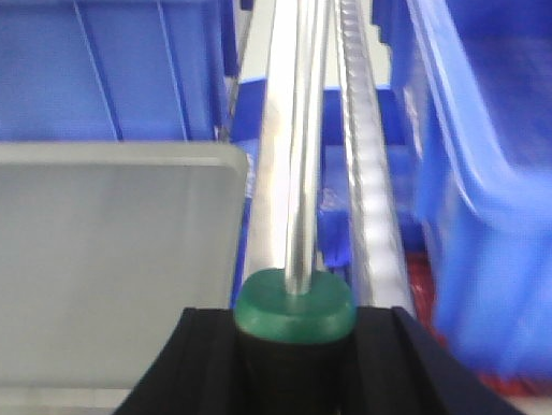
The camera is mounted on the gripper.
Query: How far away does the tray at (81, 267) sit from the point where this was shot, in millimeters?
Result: Approximately 413 mm
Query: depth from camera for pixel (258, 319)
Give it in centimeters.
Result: Approximately 9.9 cm
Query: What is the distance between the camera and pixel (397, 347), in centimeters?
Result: Approximately 9.7 cm
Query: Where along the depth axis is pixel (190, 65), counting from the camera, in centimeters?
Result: Approximately 47.2 cm
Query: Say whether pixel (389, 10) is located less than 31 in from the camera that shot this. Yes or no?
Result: Yes
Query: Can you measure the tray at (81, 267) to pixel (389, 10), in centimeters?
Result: Approximately 42.7 cm
